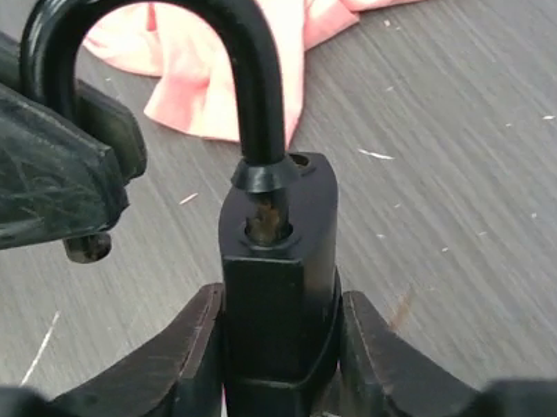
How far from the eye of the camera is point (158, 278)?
37.5 cm

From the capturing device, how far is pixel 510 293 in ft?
1.10

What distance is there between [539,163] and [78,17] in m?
0.35

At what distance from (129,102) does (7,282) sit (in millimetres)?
164

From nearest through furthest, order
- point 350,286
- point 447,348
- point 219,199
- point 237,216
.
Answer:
point 237,216 → point 447,348 → point 350,286 → point 219,199

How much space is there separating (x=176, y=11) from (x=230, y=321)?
34.9 cm

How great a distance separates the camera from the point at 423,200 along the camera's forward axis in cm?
36.9

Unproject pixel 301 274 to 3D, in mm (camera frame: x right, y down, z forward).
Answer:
(5, 13, 105)

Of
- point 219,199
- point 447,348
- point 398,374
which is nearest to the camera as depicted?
point 398,374

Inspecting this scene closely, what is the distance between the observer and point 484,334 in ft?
1.07

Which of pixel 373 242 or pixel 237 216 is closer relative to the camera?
pixel 237 216

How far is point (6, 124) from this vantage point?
8.3 cm

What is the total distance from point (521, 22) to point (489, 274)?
20.4 cm

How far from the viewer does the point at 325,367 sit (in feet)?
0.40

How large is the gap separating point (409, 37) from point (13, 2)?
35.6 centimetres

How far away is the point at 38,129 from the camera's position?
8.5cm

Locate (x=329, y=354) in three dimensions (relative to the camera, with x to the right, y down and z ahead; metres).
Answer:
(0.012, 0.033, 0.123)

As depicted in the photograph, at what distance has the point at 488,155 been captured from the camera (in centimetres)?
37.5

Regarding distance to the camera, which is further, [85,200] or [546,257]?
[546,257]

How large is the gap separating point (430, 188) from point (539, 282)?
0.09 metres

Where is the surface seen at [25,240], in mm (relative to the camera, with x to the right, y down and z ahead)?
(-43, 6, 94)

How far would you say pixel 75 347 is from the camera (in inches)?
14.31

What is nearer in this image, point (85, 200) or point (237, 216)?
point (85, 200)
